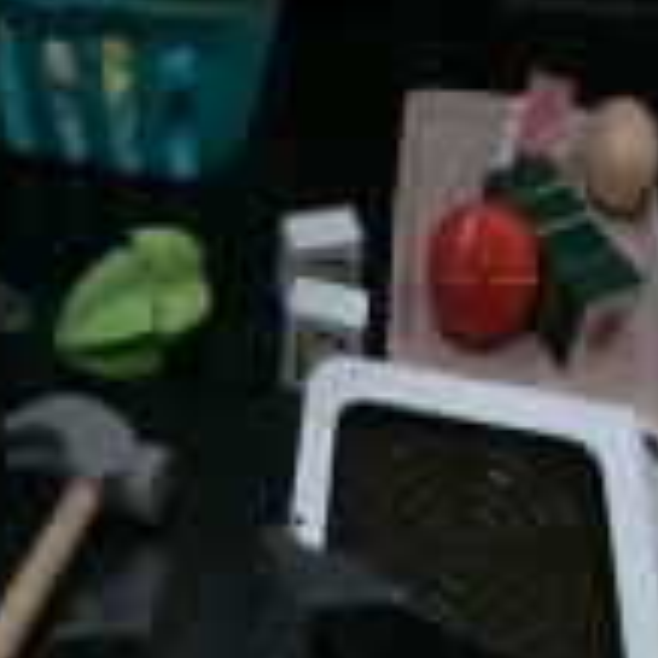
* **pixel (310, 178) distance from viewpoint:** 57 centimetres
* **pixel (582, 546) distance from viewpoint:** 40 centimetres
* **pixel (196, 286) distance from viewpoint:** 45 centimetres
